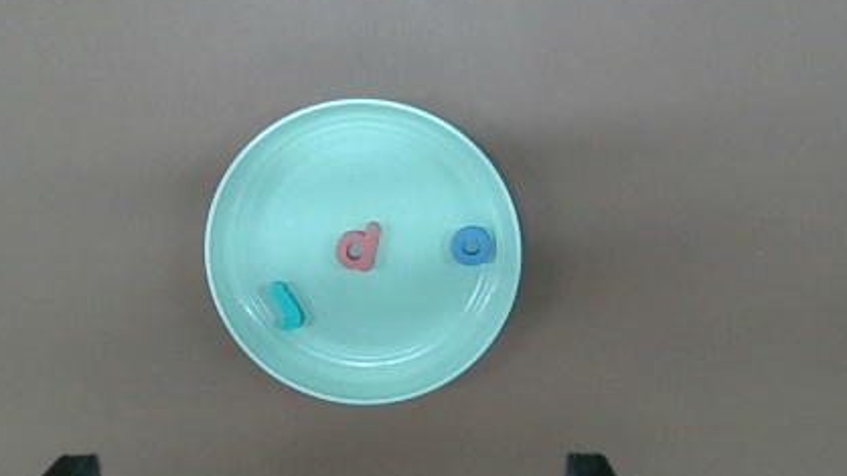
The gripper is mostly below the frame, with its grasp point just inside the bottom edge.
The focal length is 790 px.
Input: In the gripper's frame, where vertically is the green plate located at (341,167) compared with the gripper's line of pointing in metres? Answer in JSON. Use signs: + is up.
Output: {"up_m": 0.037}
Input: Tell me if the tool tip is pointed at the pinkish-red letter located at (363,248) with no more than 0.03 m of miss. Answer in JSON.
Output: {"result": true}
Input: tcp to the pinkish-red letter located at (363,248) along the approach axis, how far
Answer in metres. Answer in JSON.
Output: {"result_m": 0.342}
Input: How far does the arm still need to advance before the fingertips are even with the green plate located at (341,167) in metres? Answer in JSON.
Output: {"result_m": 0.341}
